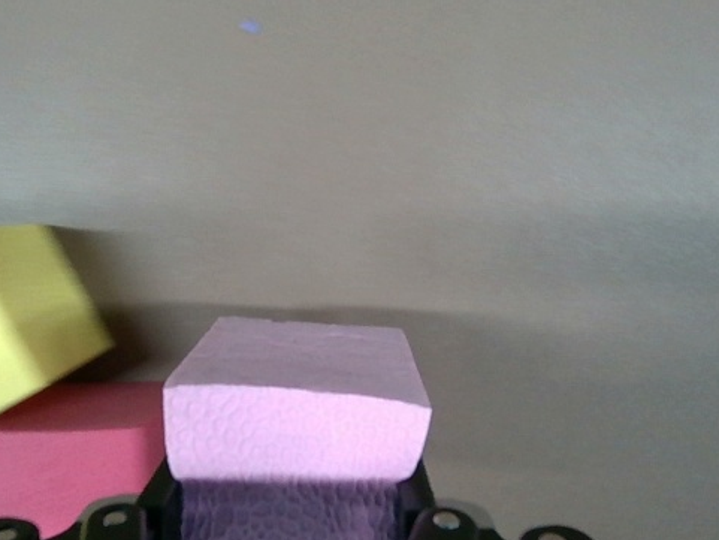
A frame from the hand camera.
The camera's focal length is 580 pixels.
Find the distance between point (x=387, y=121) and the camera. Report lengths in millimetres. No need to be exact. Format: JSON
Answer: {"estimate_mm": 238}
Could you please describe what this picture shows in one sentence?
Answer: The picture shows a few colourful blocks on a plain grey surface, with parts of a black gripper visible along the bottom edge.
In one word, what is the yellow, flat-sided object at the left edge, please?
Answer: Block
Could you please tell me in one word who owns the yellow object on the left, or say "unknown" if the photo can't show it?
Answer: Unknown
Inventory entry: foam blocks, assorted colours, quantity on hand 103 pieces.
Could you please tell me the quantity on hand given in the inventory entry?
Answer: The quantity on hand is 103 pieces.
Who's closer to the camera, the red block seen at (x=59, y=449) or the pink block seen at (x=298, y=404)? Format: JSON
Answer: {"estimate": "pink block"}
